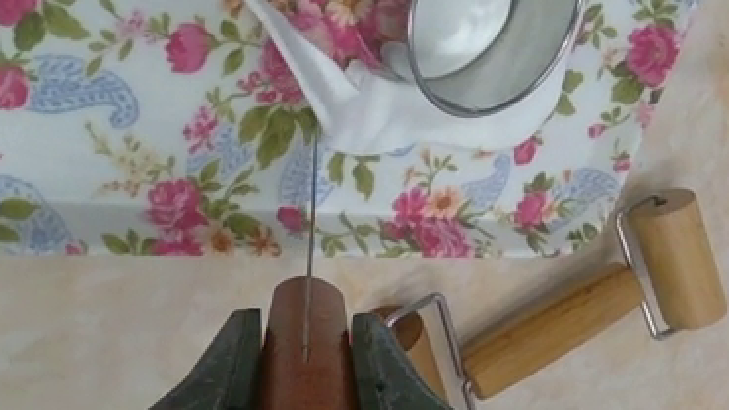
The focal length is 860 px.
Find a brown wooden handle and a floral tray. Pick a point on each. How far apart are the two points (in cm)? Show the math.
Brown wooden handle: at (503, 357), depth ≈ 37.4 cm
Floral tray: at (73, 117), depth ≈ 25.5 cm
Difference in the image plane ≈ 17.8 cm
Depth difference = 37.4 − 25.5 = 11.9 cm
Distance = √(difference in the image plane² + depth difference²) = √(17.8² + 11.9²) = 21.4 cm
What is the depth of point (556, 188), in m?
0.370
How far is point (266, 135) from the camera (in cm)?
28.9
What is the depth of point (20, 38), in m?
0.237
